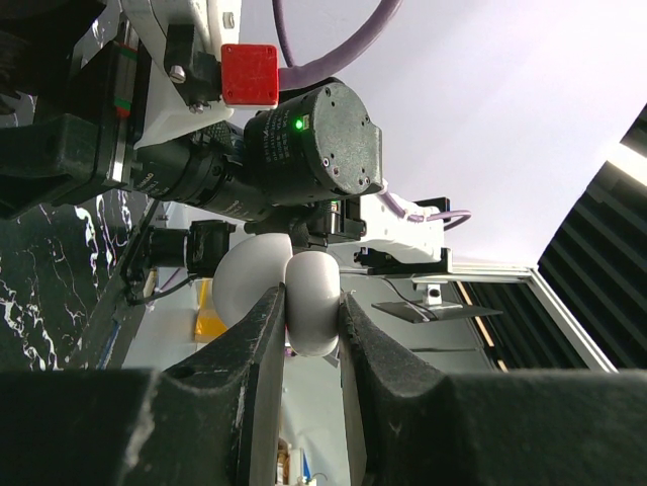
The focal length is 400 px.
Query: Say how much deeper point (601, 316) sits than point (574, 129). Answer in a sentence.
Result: The depth of point (601, 316) exceeds that of point (574, 129) by 1311 millimetres.
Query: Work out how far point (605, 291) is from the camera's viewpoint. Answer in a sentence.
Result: The estimated depth of point (605, 291) from the camera is 2070 millimetres.
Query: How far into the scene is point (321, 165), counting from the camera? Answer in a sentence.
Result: From the look of it, point (321, 165) is 188 millimetres from the camera.
